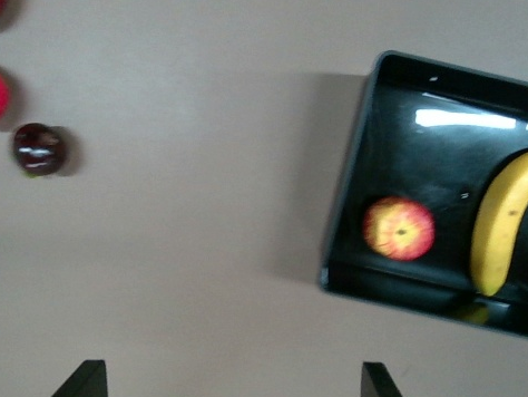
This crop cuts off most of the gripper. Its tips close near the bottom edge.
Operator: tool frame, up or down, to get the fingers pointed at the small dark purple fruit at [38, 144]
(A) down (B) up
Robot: B
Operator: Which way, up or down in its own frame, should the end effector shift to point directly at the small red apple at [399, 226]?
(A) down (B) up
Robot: B
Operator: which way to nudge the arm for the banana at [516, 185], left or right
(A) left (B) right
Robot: B
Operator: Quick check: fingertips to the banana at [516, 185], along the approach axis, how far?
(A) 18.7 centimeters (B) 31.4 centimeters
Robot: B
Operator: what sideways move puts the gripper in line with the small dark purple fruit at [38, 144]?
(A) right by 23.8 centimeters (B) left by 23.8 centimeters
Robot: B
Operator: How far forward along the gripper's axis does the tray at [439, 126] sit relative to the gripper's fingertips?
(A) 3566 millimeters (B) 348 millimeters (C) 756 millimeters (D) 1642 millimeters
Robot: B
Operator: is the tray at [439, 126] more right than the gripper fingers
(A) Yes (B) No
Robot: A
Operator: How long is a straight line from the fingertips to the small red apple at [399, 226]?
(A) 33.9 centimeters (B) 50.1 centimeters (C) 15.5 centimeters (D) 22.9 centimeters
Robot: A
